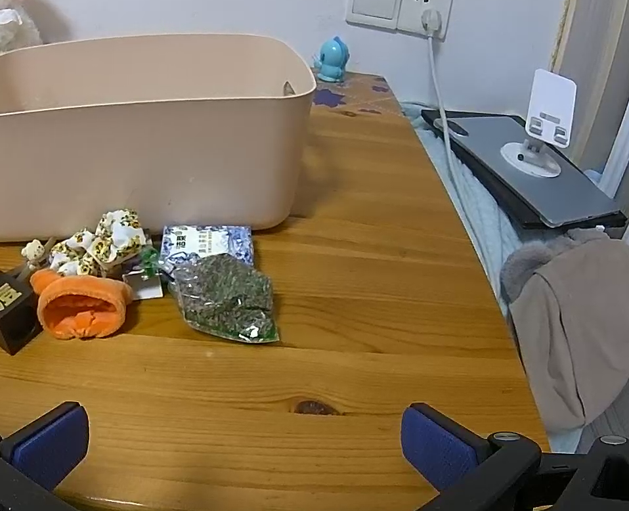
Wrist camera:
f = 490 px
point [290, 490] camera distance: 22.0 cm
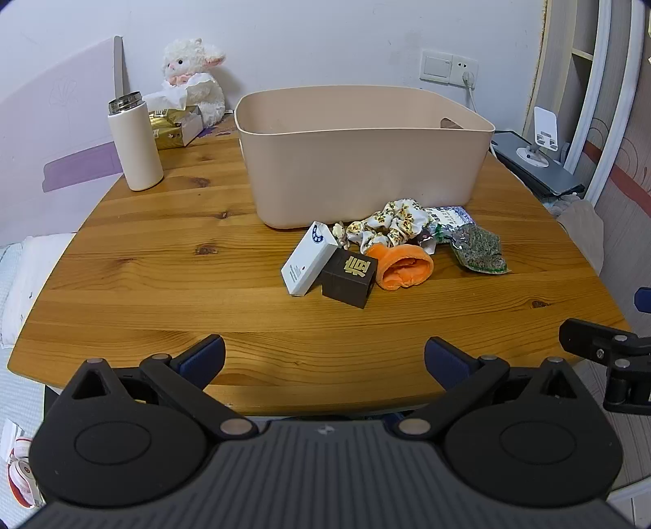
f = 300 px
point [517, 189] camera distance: 42.3 cm
